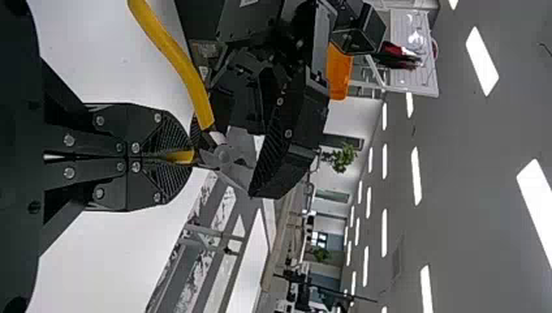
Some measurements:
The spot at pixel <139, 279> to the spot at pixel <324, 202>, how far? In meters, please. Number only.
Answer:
9.747
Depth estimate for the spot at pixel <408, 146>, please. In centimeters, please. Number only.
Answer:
655.1
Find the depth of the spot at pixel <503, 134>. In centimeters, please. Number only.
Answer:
296.0
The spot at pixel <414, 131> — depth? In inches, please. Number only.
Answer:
247.7
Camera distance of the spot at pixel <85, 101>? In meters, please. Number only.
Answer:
0.353
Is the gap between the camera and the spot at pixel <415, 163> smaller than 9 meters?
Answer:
yes
